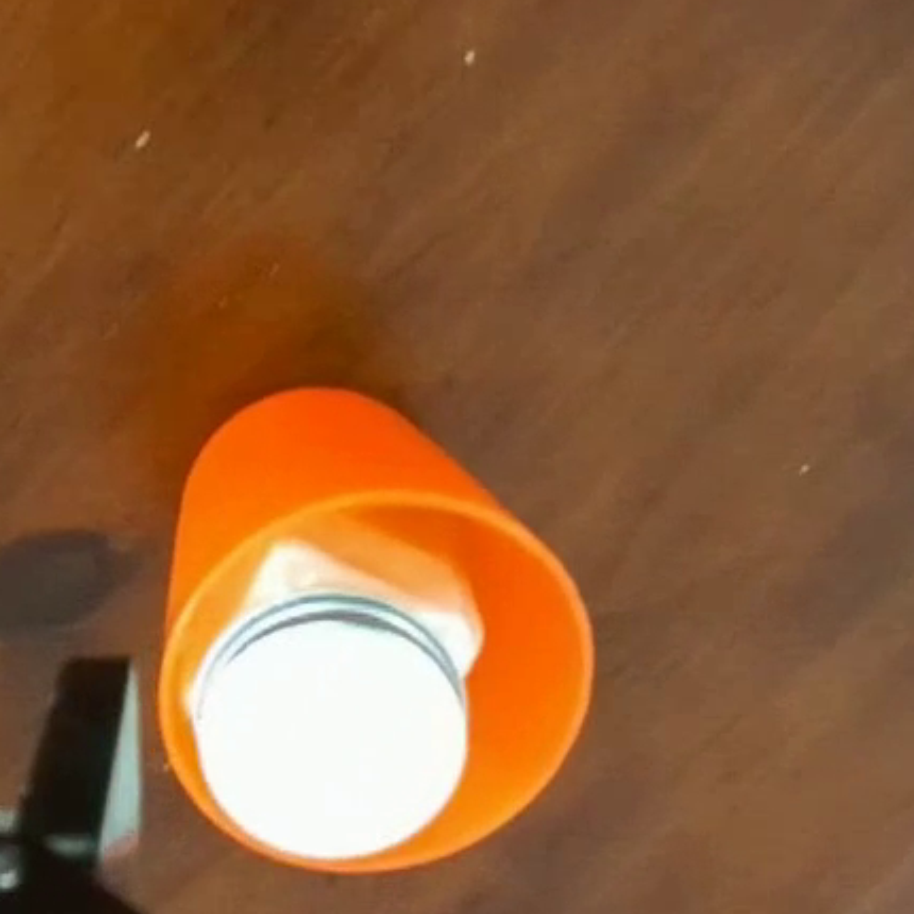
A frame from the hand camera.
The orange cup is the target; the vertical direction the jar lid needs to travel in the image is up.
In order to be centred horizontally, the orange cup would have to be shifted to the right.
